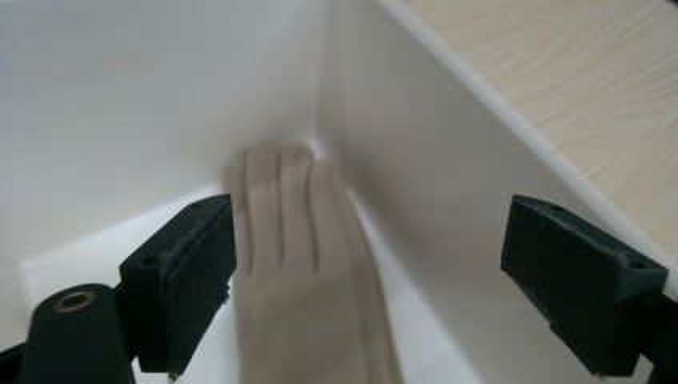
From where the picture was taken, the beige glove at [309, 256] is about 23 cm away.
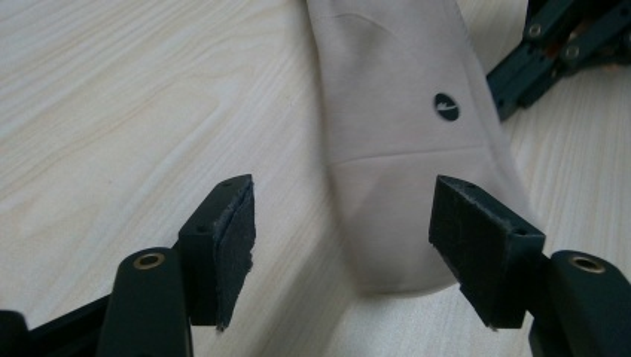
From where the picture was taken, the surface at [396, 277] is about 13 cm away.
